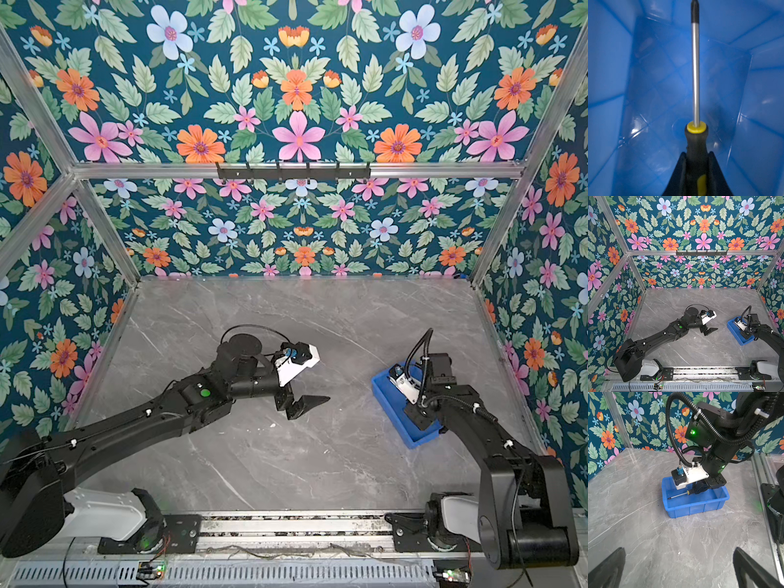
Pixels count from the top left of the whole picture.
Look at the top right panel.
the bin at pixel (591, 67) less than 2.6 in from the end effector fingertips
No.
